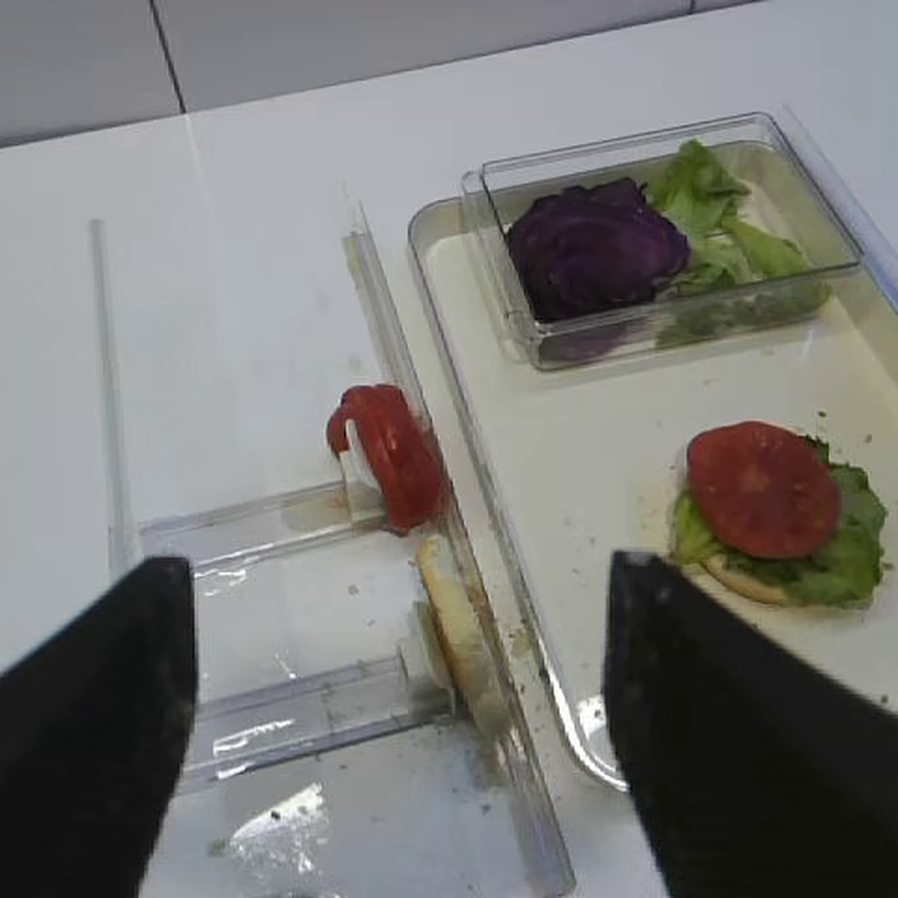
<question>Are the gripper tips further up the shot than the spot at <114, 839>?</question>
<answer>yes</answer>
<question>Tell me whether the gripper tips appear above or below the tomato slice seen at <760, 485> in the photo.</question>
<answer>below</answer>
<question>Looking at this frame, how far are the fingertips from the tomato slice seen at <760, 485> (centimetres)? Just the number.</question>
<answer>37</answer>
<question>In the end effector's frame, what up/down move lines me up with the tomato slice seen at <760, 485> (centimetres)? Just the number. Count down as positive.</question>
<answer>13</answer>
